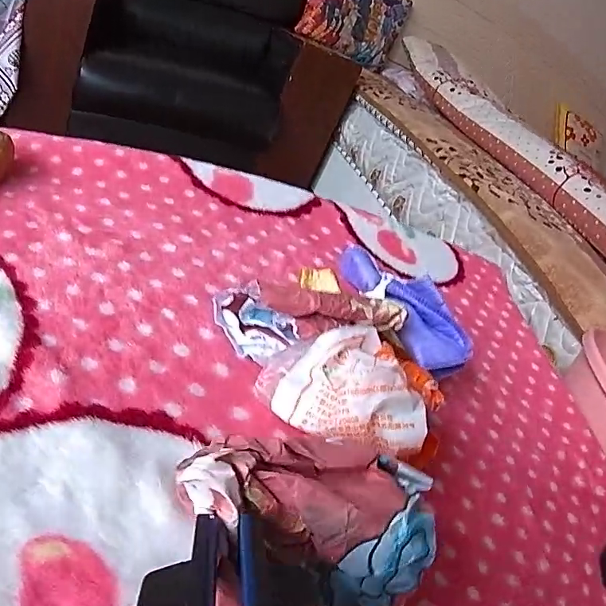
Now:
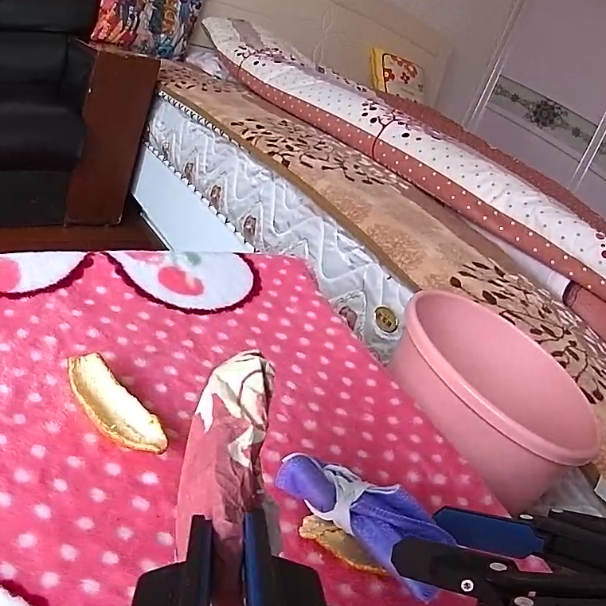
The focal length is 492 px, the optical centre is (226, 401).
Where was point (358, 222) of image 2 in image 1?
[537, 258]
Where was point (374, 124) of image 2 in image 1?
[559, 173]
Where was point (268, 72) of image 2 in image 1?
[463, 101]
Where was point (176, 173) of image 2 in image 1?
[361, 176]
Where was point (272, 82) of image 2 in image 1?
[466, 111]
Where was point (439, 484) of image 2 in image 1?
[599, 495]
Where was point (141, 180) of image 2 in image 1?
[324, 177]
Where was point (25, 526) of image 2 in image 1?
[239, 400]
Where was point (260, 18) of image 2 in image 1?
[458, 49]
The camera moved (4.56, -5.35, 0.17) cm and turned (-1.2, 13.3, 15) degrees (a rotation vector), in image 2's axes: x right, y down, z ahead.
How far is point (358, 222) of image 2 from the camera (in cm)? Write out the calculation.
Match in image 1: (537, 258)
Lens distortion: too large to triangulate
Depth ≈ 68.0 cm
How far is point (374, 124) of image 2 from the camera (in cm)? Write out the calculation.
Match in image 1: (559, 173)
Lens distortion: too large to triangulate
Depth ≈ 90.0 cm
